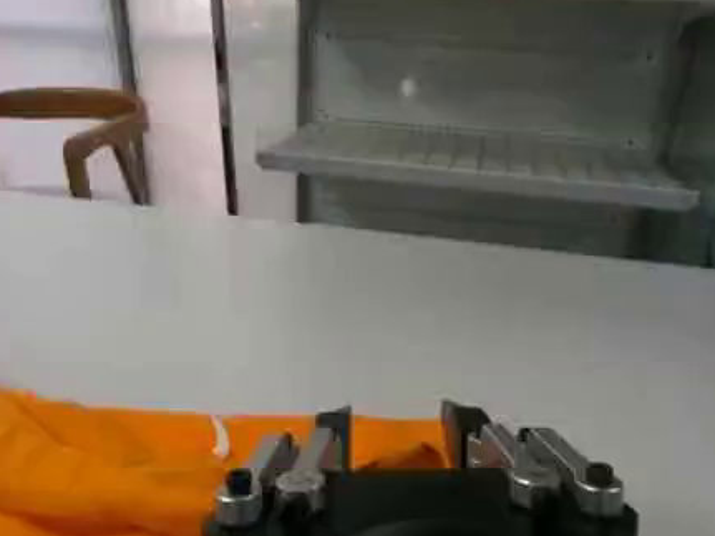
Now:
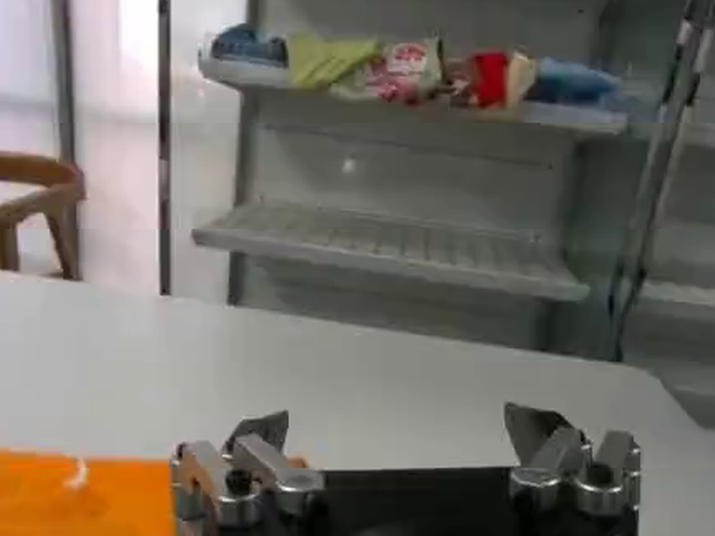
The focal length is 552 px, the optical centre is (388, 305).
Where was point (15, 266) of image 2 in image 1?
[88, 201]
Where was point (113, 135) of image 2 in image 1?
[171, 63]
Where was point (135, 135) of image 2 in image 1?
[192, 62]
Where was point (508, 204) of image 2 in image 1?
[598, 106]
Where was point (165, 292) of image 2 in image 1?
[232, 213]
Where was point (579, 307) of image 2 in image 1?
[686, 215]
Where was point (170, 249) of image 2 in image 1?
[235, 174]
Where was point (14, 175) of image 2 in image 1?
[79, 110]
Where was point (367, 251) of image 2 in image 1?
[442, 165]
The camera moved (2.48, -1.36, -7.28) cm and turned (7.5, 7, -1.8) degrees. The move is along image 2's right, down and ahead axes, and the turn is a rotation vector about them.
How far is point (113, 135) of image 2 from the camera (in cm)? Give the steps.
Same point in image 1: (171, 63)
Lens distortion: small
Corrected for the turn = (171, 63) rotated by (-7.5, -7, 1.8) degrees = (109, 127)
Parallax in y = 127 - 135 = -8 px, too small to triangulate
Depth by eye ≈ 182.0 cm
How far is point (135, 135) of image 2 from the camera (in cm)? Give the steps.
Same point in image 1: (192, 62)
Lens distortion: small
Corrected for the turn = (192, 62) rotated by (-7.5, -7, 1.8) degrees = (131, 127)
Parallax in y = 127 - 135 = -8 px, too small to triangulate
Depth by eye ≈ 181.1 cm
